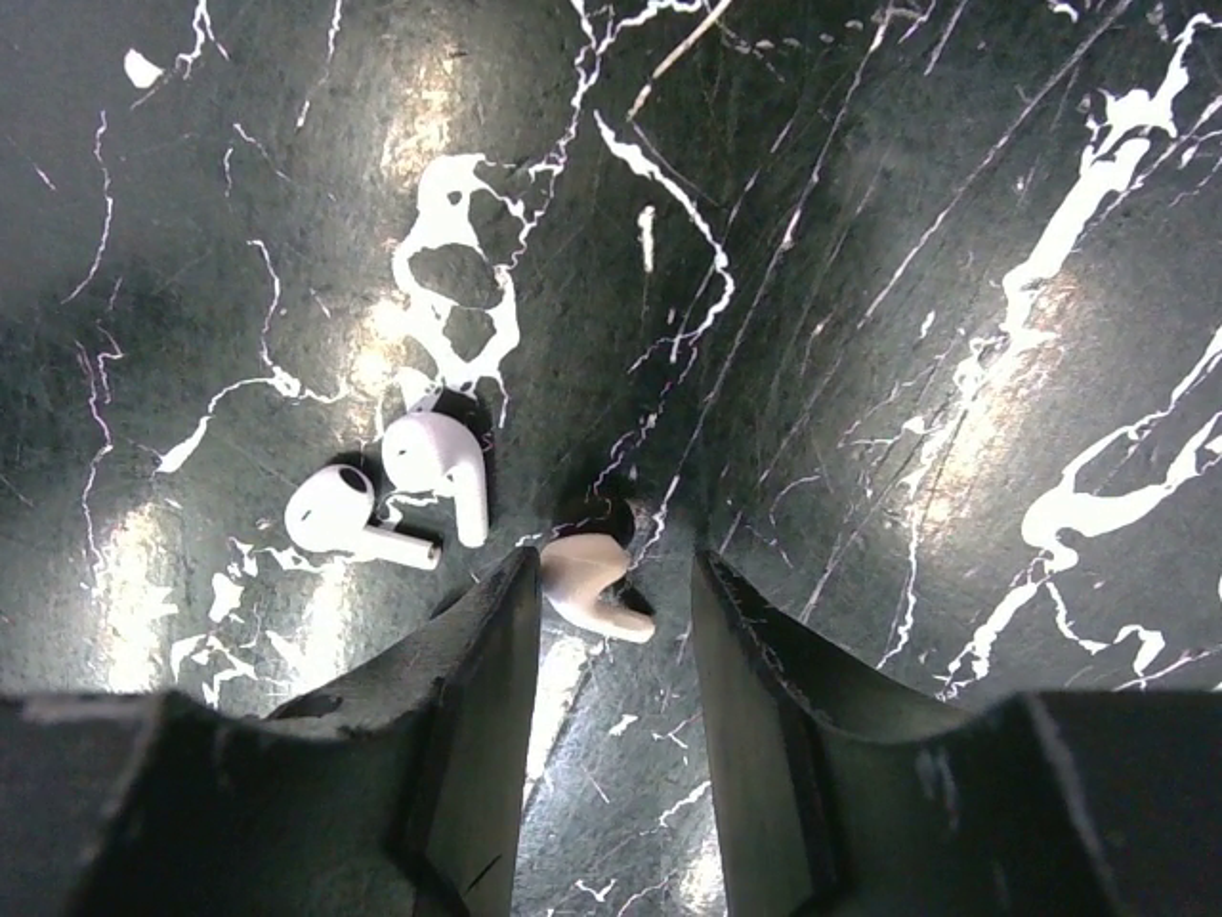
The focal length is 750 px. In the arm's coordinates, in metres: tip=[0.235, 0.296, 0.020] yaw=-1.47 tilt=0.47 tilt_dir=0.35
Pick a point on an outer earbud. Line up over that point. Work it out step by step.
Outer earbud: pixel (583, 564)
Going straight down, the gripper lands at: (609, 563)
Error right in the picture ≈ -0.005 m
Error up in the picture ≈ 0.001 m
Picture right, in the arm's axes = (cos(yaw), sin(yaw)) = (cos(-1.47), sin(-1.47)) = (0.101, -0.995)
Picture up, in the arm's axes = (-sin(yaw), cos(yaw)) = (0.995, 0.101)
Move = error right × picture right + error up × picture up = -0.005 × (0.101, -0.995) + 0.001 × (0.995, 0.101) = (0.000, 0.005) m
Goal = tip + move = (0.235, 0.296) + (0.000, 0.005) = (0.235, 0.301) m
Length of the move = √(0.000² + 0.005²) = 0.005 m
Lined up before moving (within 0.02 m)? 0.005 < 0.02, so yes
